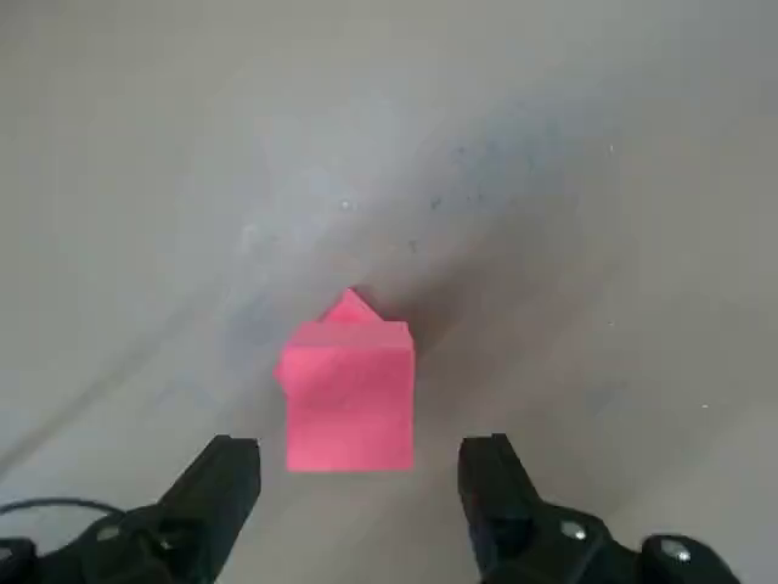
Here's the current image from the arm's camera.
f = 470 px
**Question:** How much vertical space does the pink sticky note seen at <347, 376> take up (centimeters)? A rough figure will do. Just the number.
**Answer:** 12

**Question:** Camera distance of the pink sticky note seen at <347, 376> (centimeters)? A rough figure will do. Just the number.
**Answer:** 21

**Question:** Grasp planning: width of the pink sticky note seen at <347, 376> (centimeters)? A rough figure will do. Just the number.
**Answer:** 6

